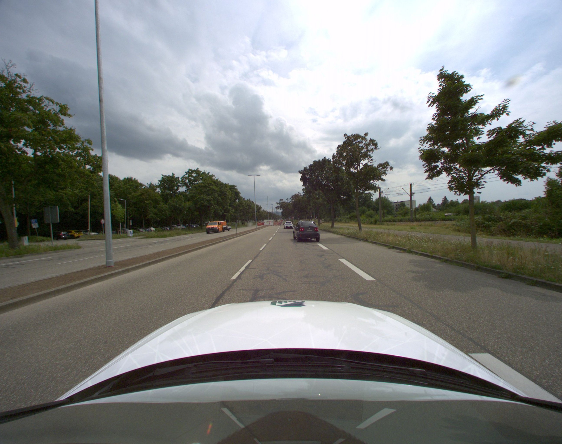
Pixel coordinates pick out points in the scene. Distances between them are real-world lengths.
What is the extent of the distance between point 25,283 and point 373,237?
15938mm

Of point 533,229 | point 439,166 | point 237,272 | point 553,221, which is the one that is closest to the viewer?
point 237,272

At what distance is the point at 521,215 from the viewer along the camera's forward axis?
18.0 meters

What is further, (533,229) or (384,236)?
(533,229)

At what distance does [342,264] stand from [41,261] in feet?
46.4

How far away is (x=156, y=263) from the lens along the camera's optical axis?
785 centimetres

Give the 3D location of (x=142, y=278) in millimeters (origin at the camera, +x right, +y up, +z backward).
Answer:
(-3870, -1561, -5719)

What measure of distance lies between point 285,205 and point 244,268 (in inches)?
2759

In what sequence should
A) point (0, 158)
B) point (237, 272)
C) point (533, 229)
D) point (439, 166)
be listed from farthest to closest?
point (533, 229), point (0, 158), point (439, 166), point (237, 272)

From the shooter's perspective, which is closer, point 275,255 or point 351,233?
point 275,255

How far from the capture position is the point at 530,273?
16.8 ft

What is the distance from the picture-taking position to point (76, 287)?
488 centimetres

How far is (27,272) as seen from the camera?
7.41 metres

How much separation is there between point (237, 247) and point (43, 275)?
776 cm

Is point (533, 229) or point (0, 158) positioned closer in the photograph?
point (0, 158)

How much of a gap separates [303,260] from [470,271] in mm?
5059

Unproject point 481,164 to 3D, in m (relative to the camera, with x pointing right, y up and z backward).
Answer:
(6.64, 1.87, -7.11)

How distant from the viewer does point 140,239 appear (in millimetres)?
27560

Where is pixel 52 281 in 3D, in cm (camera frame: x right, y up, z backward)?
(-561, -146, -507)

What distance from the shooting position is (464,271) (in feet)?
19.6

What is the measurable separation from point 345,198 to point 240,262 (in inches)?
1049

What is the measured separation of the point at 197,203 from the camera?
1747 inches

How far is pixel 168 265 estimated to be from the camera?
293 inches
